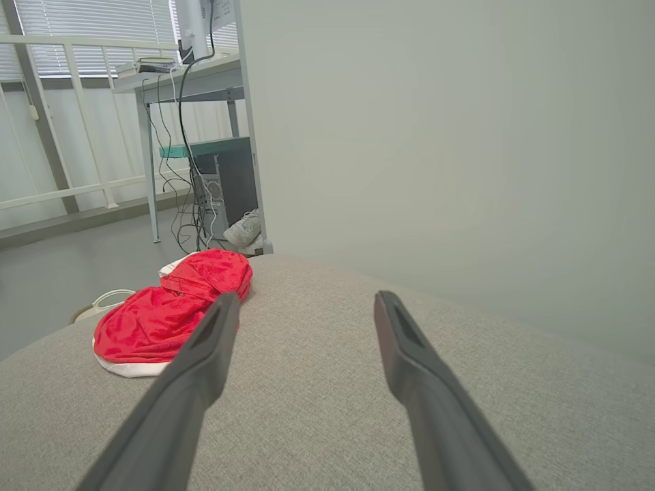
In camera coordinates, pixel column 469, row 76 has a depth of 0.585 metres.
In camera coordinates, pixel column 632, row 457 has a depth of 0.210 metres.
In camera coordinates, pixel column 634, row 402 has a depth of 0.258 metres.
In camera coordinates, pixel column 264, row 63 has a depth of 0.855 metres.
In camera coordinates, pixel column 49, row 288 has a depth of 1.351 metres.
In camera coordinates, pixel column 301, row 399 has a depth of 0.262 metres.
